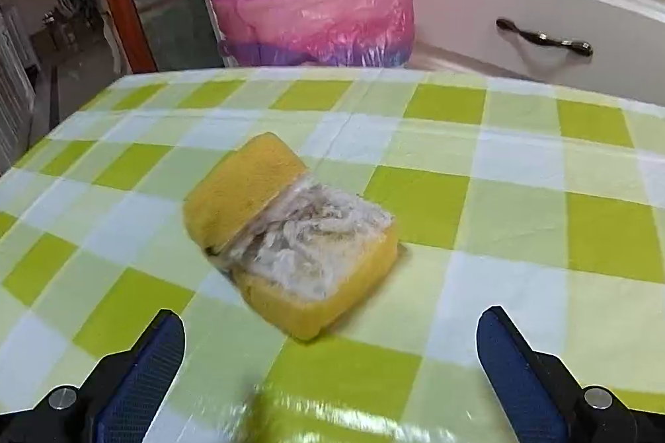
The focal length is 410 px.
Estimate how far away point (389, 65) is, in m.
0.428
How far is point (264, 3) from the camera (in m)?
0.376
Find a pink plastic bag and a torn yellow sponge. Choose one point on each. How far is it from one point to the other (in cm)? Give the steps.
Pink plastic bag: at (345, 11), depth ≈ 38.0 cm
Torn yellow sponge: at (253, 175), depth ≈ 15.2 cm
Gap across the image ≈ 19.2 cm
Depth gap = 38.0 − 15.2 = 22.8 cm
Straight-line distance = √(gap across the image² + depth gap²) = √(19.2² + 22.8²) = 29.8 cm
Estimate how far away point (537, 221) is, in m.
0.191
